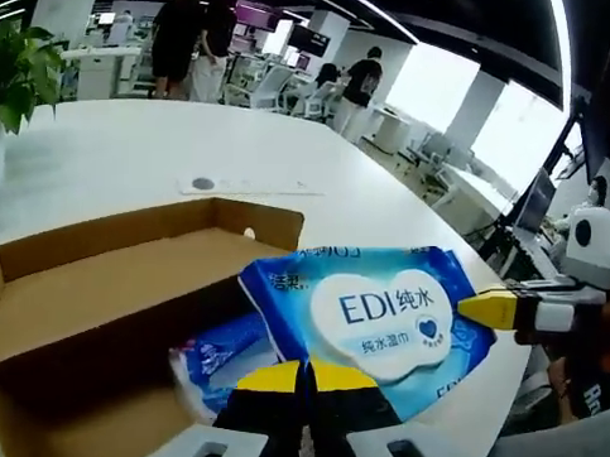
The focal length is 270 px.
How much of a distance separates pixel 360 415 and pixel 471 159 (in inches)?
196.59

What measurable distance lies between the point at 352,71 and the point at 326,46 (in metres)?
0.618

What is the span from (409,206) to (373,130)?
4281mm

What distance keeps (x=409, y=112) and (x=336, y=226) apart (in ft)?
17.811

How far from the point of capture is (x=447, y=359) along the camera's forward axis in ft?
0.466

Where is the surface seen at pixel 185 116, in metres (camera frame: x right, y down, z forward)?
(-0.356, -0.338, 0.692)

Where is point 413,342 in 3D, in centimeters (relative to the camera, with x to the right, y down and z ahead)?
(6.5, 6.8, 14.0)

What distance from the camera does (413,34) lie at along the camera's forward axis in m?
4.289

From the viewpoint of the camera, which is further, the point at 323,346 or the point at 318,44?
the point at 318,44

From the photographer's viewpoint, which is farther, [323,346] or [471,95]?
[471,95]

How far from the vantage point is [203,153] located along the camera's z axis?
53.9 centimetres

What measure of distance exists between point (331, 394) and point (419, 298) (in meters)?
0.112

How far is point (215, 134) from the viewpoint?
2.113 ft

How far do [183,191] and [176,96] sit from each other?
2.608m

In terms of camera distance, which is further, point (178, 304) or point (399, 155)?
point (399, 155)

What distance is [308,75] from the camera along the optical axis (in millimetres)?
3482

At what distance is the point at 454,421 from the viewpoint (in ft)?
0.768

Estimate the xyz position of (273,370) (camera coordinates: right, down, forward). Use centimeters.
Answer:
(-1.3, 5.8, 9.8)

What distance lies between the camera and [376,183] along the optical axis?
2.550 feet

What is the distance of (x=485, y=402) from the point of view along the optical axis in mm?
267

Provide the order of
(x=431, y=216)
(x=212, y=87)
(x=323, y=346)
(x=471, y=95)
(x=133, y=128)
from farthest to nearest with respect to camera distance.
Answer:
1. (x=471, y=95)
2. (x=212, y=87)
3. (x=431, y=216)
4. (x=133, y=128)
5. (x=323, y=346)

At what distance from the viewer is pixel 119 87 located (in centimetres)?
222.4

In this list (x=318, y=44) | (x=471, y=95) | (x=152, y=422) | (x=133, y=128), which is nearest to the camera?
(x=152, y=422)
